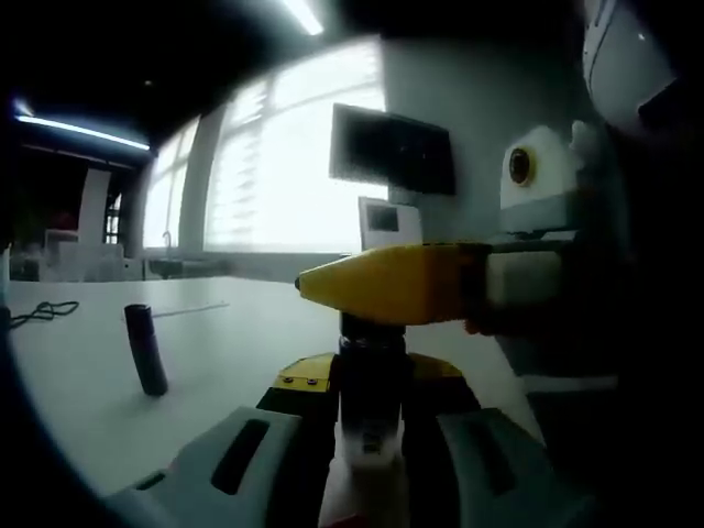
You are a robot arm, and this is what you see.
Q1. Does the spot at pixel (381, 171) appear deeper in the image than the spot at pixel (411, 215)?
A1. no

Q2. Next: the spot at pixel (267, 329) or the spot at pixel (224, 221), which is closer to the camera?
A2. In the comparison between the spot at pixel (267, 329) and the spot at pixel (224, 221), the closer to the camera is the spot at pixel (267, 329).

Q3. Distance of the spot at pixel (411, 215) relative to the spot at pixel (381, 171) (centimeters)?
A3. A straight line from the spot at pixel (381, 171) to the spot at pixel (411, 215) would be 28.1cm long.

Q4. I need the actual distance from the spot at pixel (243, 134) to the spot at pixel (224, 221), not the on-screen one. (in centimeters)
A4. The segment joining the spot at pixel (243, 134) and the spot at pixel (224, 221) has a length of 77.8cm.

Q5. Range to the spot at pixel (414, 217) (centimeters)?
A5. Relative to the camera, the spot at pixel (414, 217) sits at a depth of 111.6cm.

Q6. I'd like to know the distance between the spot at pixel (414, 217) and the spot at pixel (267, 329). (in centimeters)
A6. Going straight from the spot at pixel (414, 217) to the spot at pixel (267, 329) covers 92.1cm.

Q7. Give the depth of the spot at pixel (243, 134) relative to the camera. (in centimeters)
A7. The spot at pixel (243, 134) has a depth from the camera of 165.1cm.

